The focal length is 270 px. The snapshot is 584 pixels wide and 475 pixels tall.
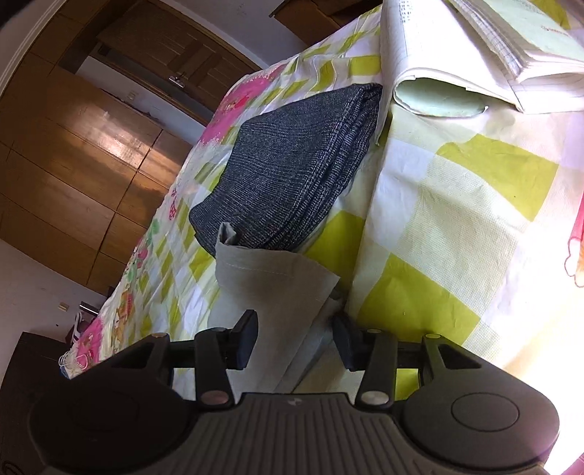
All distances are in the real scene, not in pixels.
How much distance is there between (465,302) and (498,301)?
0.02m

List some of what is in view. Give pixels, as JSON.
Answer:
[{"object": "hem", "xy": [277, 281]}]

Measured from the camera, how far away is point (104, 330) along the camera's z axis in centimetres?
111.1

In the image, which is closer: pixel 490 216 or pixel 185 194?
pixel 490 216

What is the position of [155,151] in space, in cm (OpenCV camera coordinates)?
(-121.8, -89.5, 204.3)

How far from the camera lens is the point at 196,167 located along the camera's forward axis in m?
0.73

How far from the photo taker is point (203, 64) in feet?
7.26

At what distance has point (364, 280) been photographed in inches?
5.60

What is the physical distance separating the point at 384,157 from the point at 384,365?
0.12 meters

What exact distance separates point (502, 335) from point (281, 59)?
10.242 feet

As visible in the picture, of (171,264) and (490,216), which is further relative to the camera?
(171,264)

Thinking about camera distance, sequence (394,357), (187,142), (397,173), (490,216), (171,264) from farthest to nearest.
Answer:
(187,142), (171,264), (397,173), (490,216), (394,357)

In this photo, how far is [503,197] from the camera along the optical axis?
9.6 cm

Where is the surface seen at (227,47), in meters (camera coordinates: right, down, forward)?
(-0.751, -2.309, 2.349)

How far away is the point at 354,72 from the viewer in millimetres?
282

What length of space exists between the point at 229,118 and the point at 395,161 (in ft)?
2.60

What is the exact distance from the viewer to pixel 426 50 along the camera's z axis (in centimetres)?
11.8

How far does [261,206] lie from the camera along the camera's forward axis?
259mm
